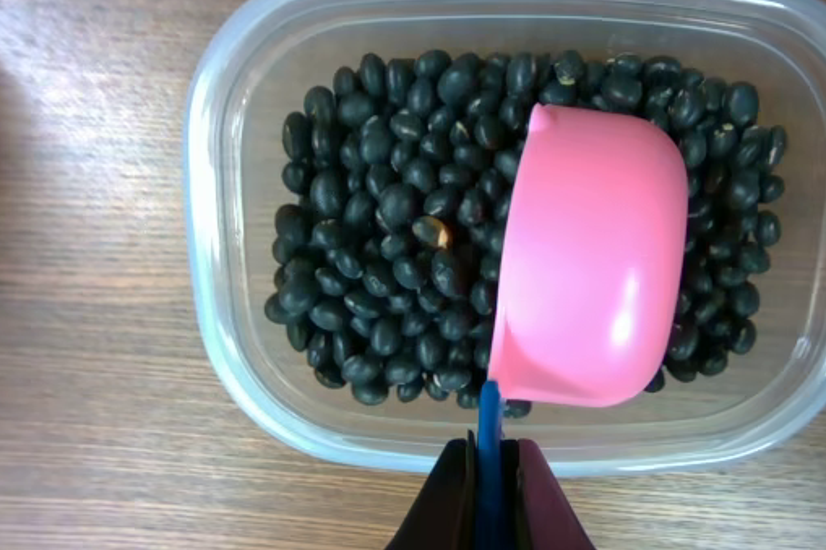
If you pull the bowl at (755, 33) toward the centre of the photo, on which side of it are you, right or left?
left

Would shoving the pink scoop at (557, 276) rightward bring it closer to the middle of the picture?
no

